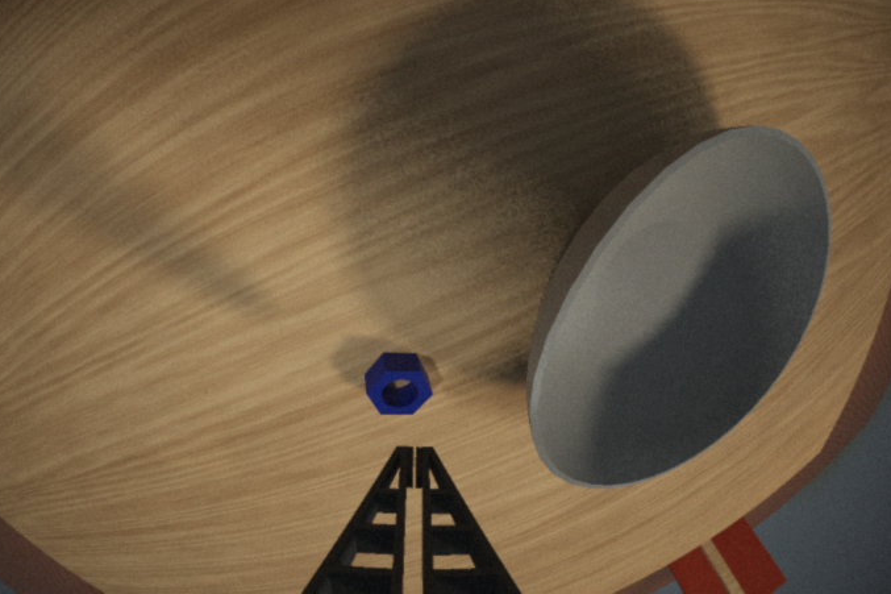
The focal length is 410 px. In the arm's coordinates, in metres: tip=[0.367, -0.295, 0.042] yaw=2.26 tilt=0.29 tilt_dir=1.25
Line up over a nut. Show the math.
Nut: at (398, 395)
Where the gripper would land: (399, 369)
Gap right in the picture ≈ -0.002 m
Gap up in the picture ≈ -0.010 m
Picture right, in the arm's axes = (cos(yaw), sin(yaw)) = (cos(2.26), sin(2.26)) = (-0.636, 0.772)
Picture up, in the arm's axes = (-sin(yaw), cos(yaw)) = (-0.772, -0.636)
Move = gap right * picture right + gap up * picture up = -0.002 * (-0.636, 0.772) + (-0.010) * (-0.772, -0.636) = (0.009, 0.005) m
New position = tip + move = (0.367, -0.295) + (0.009, 0.005) = (0.376, -0.290) m
Length of the move = sqrt(0.009^2 + 0.005^2) = 0.010 m
Lined up to begin with (within 0.02 m)? 0.010 < 0.02, so yes
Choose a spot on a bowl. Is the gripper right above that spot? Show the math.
Bowl: at (677, 306)
Where the gripper would land: (399, 369)
Gap right in the picture ≈ 0.149 m
Gap up in the picture ≈ 0.024 m
Picture right, in the arm's axes = (cos(yaw), sin(yaw)) = (cos(2.26), sin(2.26)) = (-0.636, 0.772)
Picture up, in the arm's axes = (-sin(yaw), cos(yaw)) = (-0.772, -0.636)
Move = gap right * picture right + gap up * picture up = 0.149 * (-0.636, 0.772) + 0.024 * (-0.772, -0.636) = (-0.113, 0.100) m
New position = tip + move = (0.367, -0.295) + (-0.113, 0.100) = (0.254, -0.195) m
Length of the move = sqrt((-0.113)^2 + 0.100^2) = 0.151 m
Lined up (within 0.02 m)? 0.151 >= 0.02, so no
